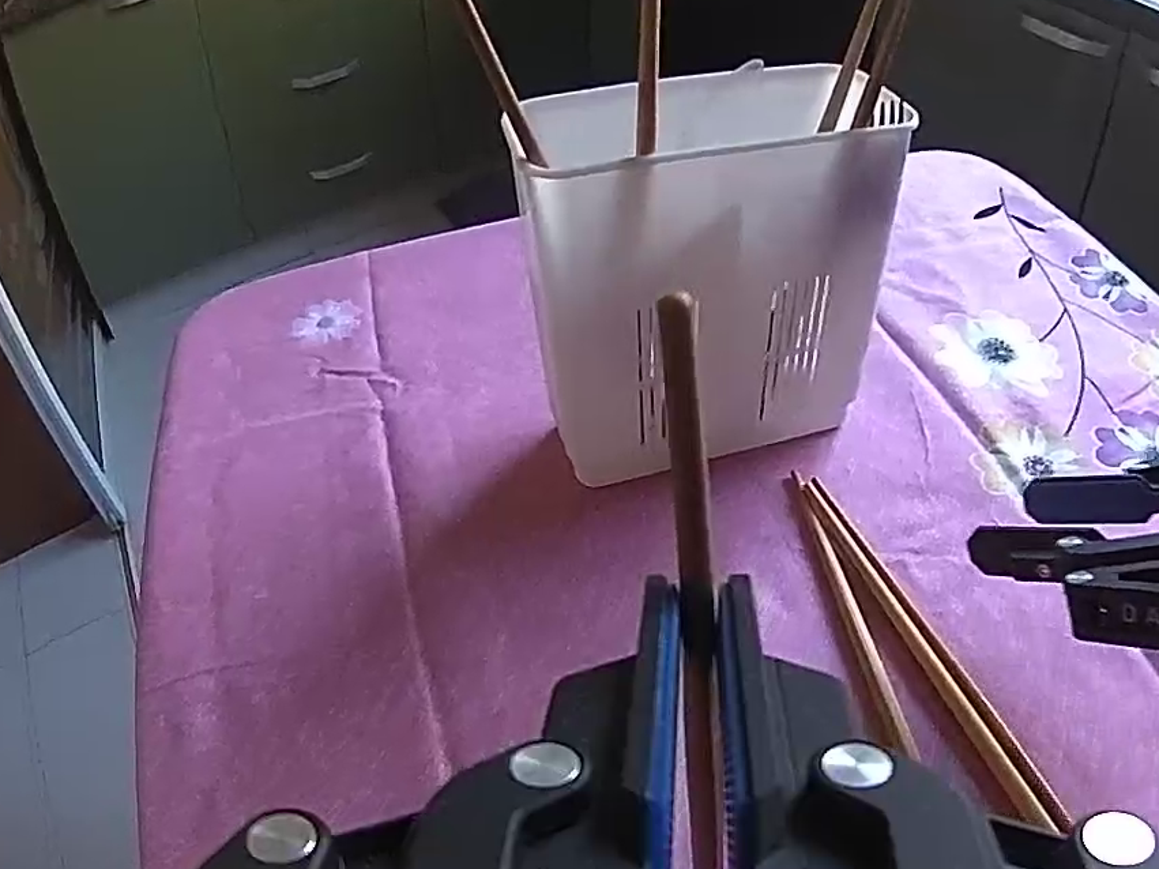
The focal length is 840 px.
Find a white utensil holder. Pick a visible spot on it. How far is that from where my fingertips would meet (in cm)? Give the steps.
Where the fingertips would meet: at (690, 617), depth ≈ 13.1 cm
White utensil holder: at (766, 215), depth ≈ 28.8 cm
Ahead = object depth - fingertip depth = 28.8 - 13.1 = 15.7 cm
Right of the fingertips ≈ 2.6 cm
Down from the fingertips ≈ -9.9 cm
Straight-line distance = sqrt(ahead^2 + right^2 + down^2) = sqrt(15.7^2 + 2.6^2 + (-9.9)^2) = 18.7 cm
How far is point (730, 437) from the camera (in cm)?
36.7
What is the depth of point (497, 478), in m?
0.368
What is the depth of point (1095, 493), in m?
0.286
